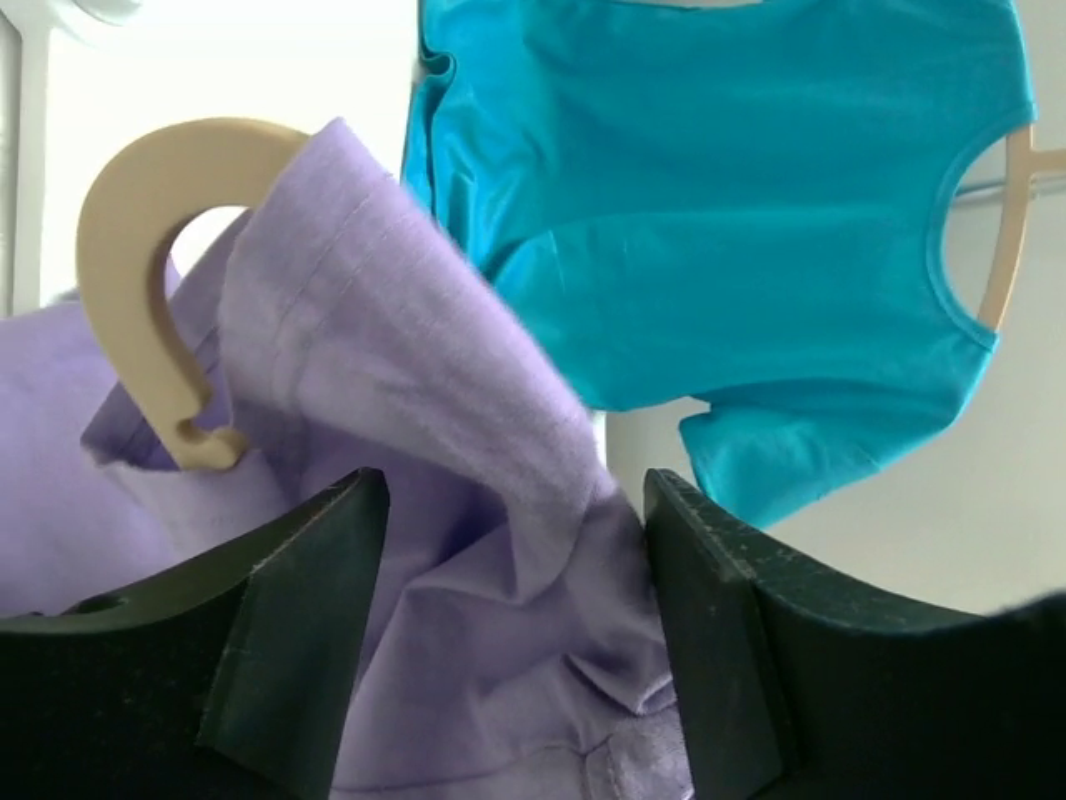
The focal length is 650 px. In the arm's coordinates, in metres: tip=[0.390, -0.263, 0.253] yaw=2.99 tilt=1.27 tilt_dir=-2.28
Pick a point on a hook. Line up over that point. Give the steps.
Hook: pixel (125, 250)
Going straight down, the gripper lands at: (83, 470)
Gap right in the picture ≈ -0.062 m (as if seen from straight overhead; perspective puts the point's pixel right of the landing spot)
Gap up in the picture ≈ 0.044 m
Picture right, in the arm's axes = (cos(yaw), sin(yaw)) = (cos(2.99), sin(2.99)) = (-0.989, 0.151)
Picture up, in the arm's axes = (-sin(yaw), cos(yaw)) = (-0.151, -0.989)
Move = gap right × picture right + gap up × picture up = -0.062 × (-0.989, 0.151) + 0.044 × (-0.151, -0.989) = (0.055, -0.053) m
Target = tip + move = (0.390, -0.263) + (0.055, -0.053) = (0.445, -0.316) m
Length of the move = √(0.055² + (-0.053)²) = 0.076 m
Lined up before the move (within 0.02 m)? 0.076 ≥ 0.02, so no
